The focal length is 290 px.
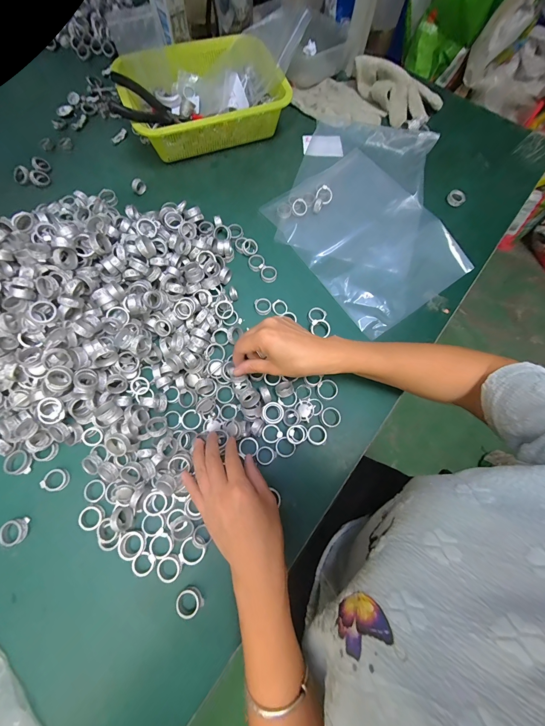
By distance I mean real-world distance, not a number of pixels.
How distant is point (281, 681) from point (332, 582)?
160 mm

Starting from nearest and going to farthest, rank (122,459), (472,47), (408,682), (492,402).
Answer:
(408,682), (492,402), (122,459), (472,47)

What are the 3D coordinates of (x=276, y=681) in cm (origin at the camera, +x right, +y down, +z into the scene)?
(0.3, 27.4, 24.8)

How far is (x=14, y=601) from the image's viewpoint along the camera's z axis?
1.028 feet

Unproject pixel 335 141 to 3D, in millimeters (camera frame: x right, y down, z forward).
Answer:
(120, -422, 549)

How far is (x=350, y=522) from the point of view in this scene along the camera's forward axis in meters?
0.451

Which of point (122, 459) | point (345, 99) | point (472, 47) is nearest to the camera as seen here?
point (122, 459)

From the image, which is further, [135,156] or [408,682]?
[135,156]

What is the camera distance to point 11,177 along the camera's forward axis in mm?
491

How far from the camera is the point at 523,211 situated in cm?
129.3

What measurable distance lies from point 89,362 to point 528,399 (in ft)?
1.516

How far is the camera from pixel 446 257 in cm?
45.4

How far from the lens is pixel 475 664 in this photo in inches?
6.29

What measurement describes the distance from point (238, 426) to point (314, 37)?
2.792 ft

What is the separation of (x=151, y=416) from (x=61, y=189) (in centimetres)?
42.9

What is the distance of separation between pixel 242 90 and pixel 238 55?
7.9 centimetres

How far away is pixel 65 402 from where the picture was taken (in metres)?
0.346

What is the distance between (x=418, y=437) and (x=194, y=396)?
1.000 metres

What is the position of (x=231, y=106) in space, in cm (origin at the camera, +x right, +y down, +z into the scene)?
(-7.2, -45.7, 51.4)

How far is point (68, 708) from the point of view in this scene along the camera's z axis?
29.1 cm

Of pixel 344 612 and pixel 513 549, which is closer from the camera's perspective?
pixel 513 549

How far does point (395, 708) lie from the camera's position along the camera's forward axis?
0.524 ft

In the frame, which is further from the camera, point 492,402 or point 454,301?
point 454,301
